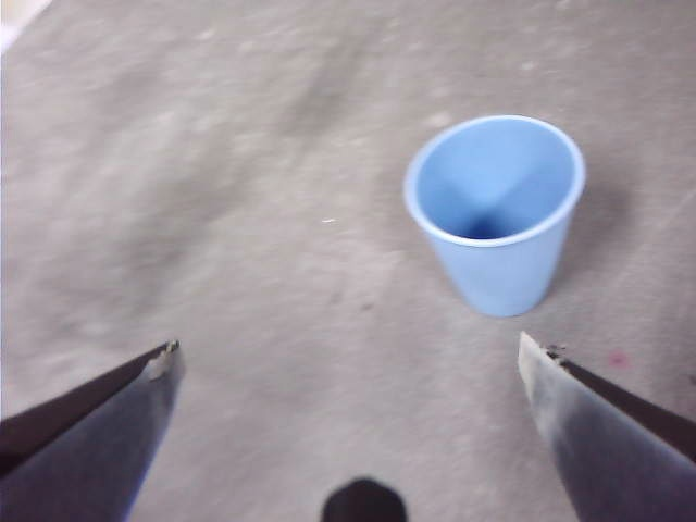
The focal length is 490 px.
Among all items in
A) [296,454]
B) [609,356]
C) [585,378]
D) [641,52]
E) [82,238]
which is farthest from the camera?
[82,238]

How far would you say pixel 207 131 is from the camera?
0.510 metres

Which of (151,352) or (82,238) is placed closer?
(151,352)

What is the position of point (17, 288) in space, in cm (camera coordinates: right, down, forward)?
(-31.8, 2.8, 46.2)

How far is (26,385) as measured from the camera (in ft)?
1.299

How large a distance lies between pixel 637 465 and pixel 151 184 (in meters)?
0.486

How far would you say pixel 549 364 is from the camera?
0.117 m

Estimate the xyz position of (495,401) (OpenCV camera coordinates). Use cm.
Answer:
(8.1, 8.4, 28.9)

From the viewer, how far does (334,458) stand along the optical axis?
0.978 feet

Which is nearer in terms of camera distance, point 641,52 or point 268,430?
point 268,430

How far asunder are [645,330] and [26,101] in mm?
766

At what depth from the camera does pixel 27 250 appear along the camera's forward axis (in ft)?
1.605

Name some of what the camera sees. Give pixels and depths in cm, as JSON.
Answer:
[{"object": "cup", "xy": [495, 212], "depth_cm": 31.7}]

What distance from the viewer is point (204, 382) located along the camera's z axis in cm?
35.2

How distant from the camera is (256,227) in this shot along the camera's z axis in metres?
0.417

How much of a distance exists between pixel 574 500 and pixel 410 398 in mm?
199

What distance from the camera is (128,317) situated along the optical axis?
403mm

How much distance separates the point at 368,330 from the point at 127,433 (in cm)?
24.2
